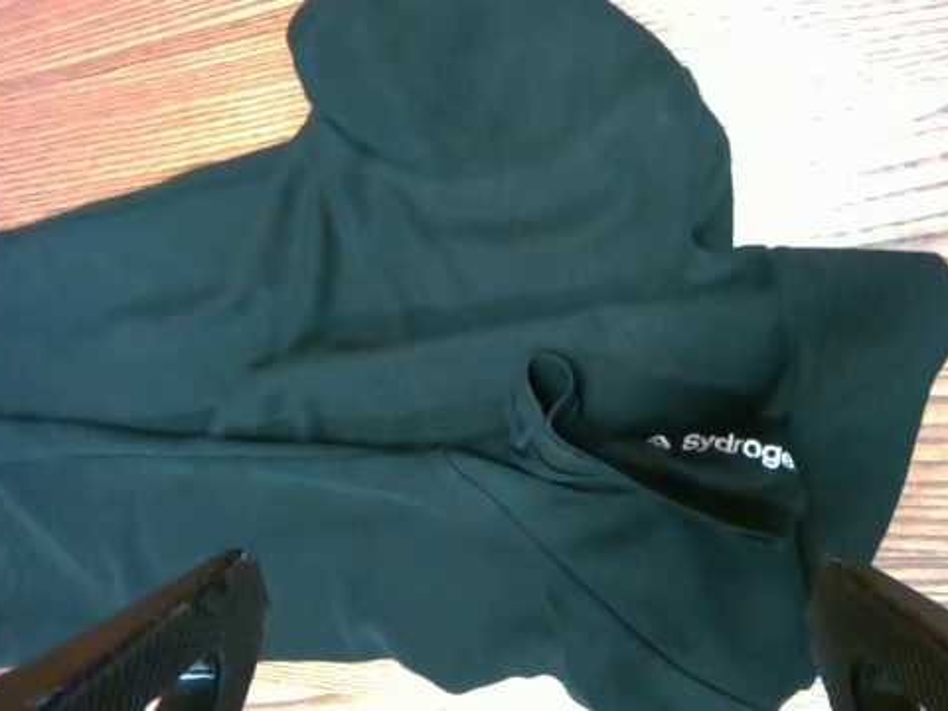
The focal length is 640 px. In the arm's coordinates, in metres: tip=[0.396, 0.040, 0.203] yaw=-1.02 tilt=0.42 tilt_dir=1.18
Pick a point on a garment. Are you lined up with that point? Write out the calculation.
Garment: at (411, 358)
Going straight down, the gripper lands at: (652, 388)
Error right in the image ≈ -0.123 m
Error up in the image ≈ 0.010 m
Image right, in the arm's axes = (cos(yaw), sin(yaw)) = (cos(-1.02), sin(-1.02)) = (0.523, -0.852)
Image up, in the arm's axes = (-sin(yaw), cos(yaw)) = (0.852, 0.523)
Move = error right × image right + error up × image up = -0.123 × (0.523, -0.852) + 0.010 × (0.852, 0.523) = (-0.056, 0.110) m
New position = tip + move = (0.396, 0.040) + (-0.056, 0.110) = (0.340, 0.150) m
Distance to move = √((-0.056)² + 0.110²) = 0.123 m
Lined up (within 0.02 m)? 0.123 ≥ 0.02, so no
